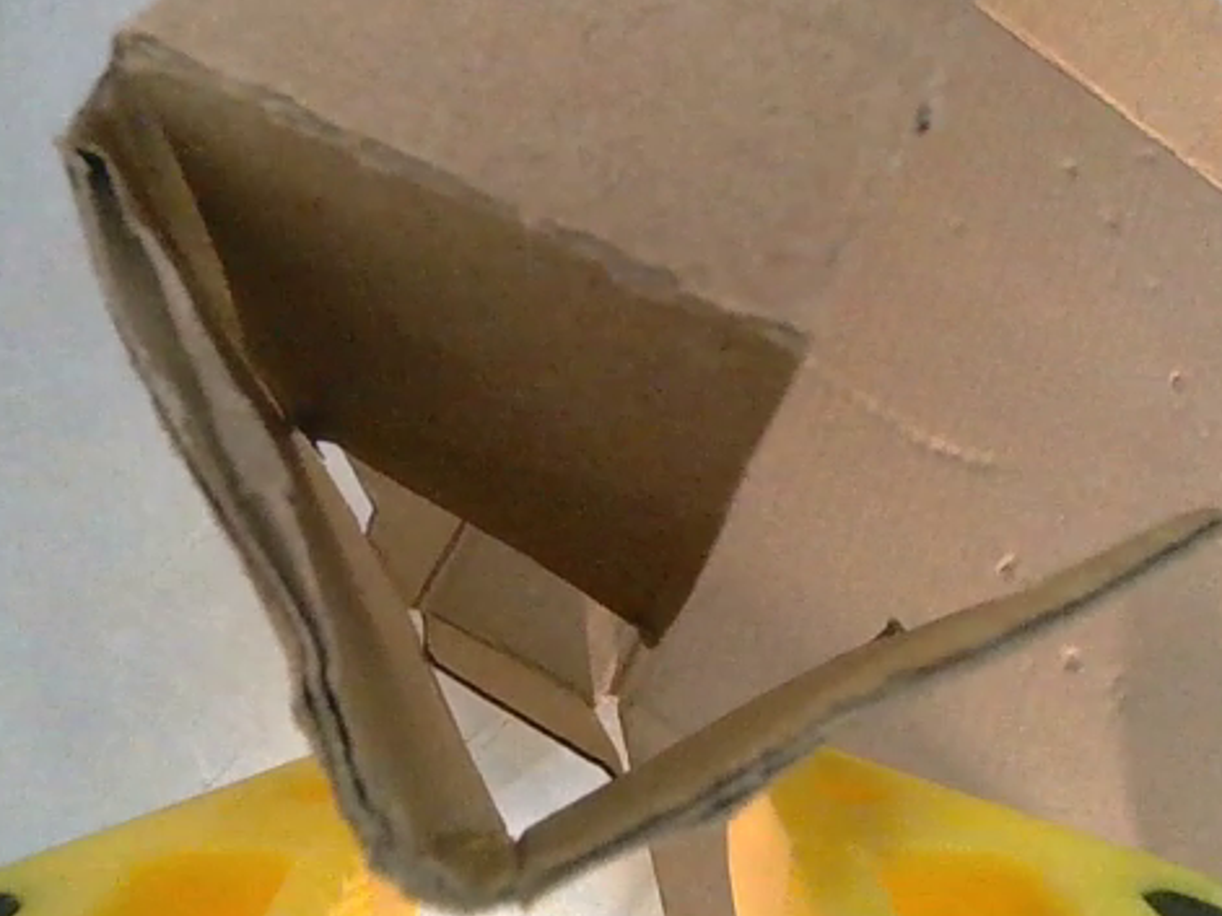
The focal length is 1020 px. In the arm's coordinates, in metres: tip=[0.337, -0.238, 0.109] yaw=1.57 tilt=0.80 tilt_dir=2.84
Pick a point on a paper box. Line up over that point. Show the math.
Paper box: at (478, 177)
Going straight down, the gripper lands at: (427, 762)
Offset right in the picture ≈ -0.020 m, after correcting for the viewing angle (in raw pixels, the point is right of the landing spot)
Offset up in the picture ≈ 0.035 m
Picture right, in the arm's axes = (cos(yaw), sin(yaw)) = (cos(1.57), sin(1.57)) = (0.001, 1.000)
Picture up, in the arm's axes = (-sin(yaw), cos(yaw)) = (-1.000, 0.001)
Move = offset right × picture right + offset up × picture up = -0.020 × (0.001, 1.000) + 0.035 × (-1.000, 0.001) = (-0.035, -0.020) m
Goal = tip + move = (0.337, -0.238) + (-0.035, -0.020) = (0.302, -0.258) m
Length of the move = √((-0.035)² + (-0.020)²) = 0.040 m
Lined up before moving (within 0.02 m)? 0.040 ≥ 0.02, so no
